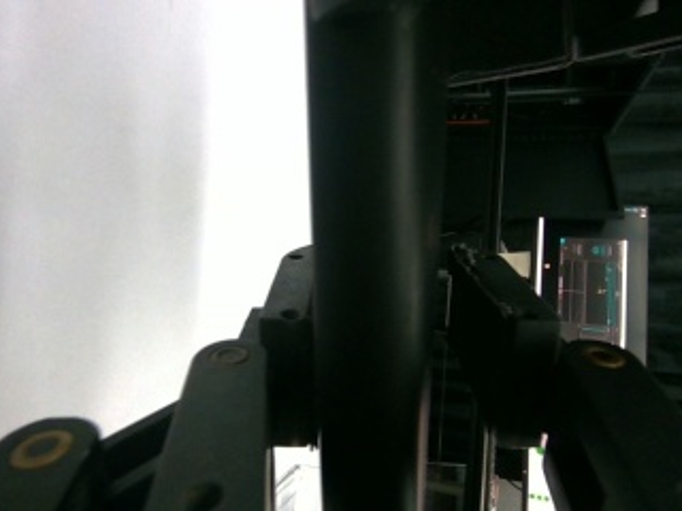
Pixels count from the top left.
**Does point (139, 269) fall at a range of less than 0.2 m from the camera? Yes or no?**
yes

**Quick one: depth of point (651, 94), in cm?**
Estimated at 195.5 cm.

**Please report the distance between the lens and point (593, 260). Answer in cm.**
That's 155.5 cm.

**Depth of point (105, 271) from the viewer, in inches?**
Roughly 6.0 in.

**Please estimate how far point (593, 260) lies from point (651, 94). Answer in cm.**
Around 94.9 cm.

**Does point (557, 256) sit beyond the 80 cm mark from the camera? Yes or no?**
yes

